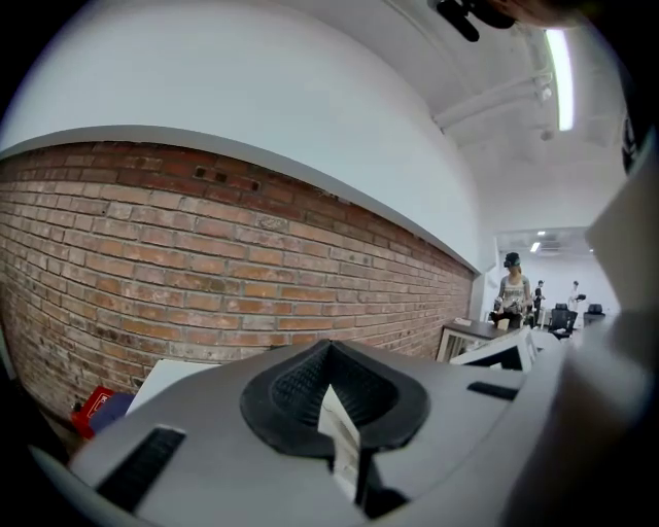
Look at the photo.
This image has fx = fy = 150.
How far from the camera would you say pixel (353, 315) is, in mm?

About 712 millimeters.

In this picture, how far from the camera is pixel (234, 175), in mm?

Maybe 449 millimeters.

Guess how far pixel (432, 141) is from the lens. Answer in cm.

Depth: 101.6 centimeters.

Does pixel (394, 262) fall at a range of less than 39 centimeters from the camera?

No.

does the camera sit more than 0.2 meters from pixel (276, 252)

Yes.

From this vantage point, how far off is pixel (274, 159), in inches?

16.2 inches from the camera.

